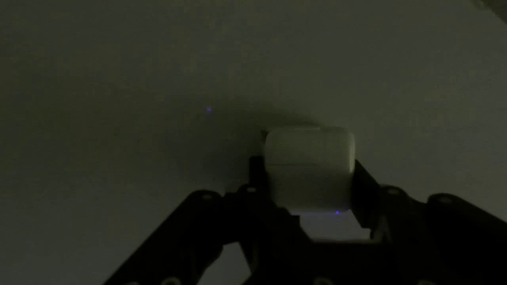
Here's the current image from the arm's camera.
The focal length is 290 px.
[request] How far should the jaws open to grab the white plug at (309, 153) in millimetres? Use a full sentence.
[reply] For the white plug at (309, 153), the width is 44 mm.
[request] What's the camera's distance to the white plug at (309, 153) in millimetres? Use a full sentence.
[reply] The range from the camera to the white plug at (309, 153) is 147 mm.
